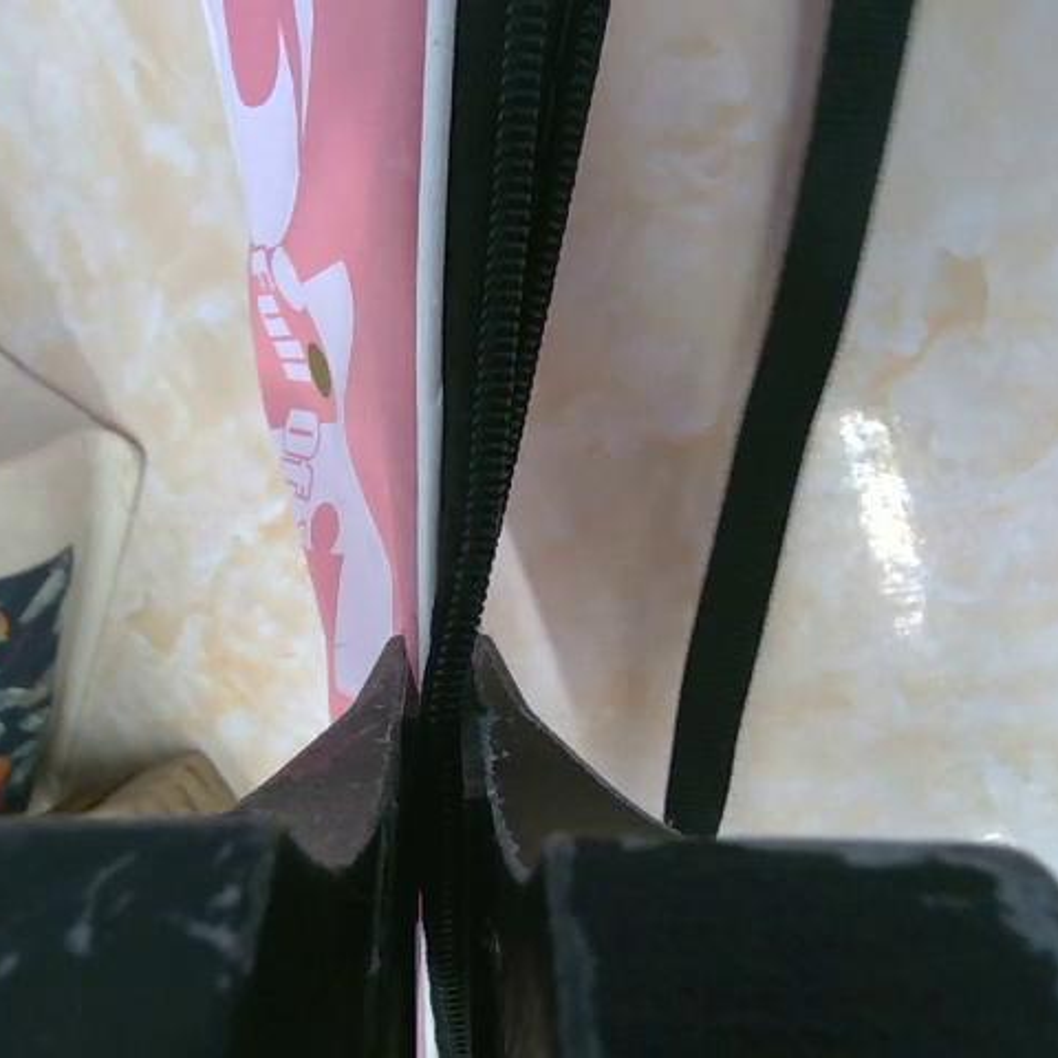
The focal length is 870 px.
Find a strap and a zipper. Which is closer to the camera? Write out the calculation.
Strap: pixel (862, 56), depth ≈ 20.6 cm
Zipper: pixel (521, 120), depth ≈ 9.7 cm
Compare the depths: 9.7 < 20.6
Answer: zipper
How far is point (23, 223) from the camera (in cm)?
35.0
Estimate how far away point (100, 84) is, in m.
0.31
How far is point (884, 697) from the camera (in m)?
0.26
